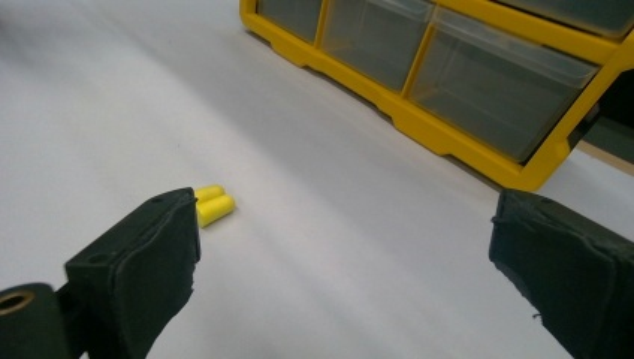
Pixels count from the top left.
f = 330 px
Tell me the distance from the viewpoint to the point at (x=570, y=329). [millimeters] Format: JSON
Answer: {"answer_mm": 67}
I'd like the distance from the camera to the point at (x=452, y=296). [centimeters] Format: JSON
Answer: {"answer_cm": 17.8}
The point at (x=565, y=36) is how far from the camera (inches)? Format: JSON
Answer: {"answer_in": 8.0}
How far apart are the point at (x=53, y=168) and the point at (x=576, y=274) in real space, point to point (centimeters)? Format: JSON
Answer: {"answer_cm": 24.8}
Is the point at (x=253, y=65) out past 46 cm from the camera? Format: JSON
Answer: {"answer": false}
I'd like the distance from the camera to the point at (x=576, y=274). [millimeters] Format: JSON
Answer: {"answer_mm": 66}
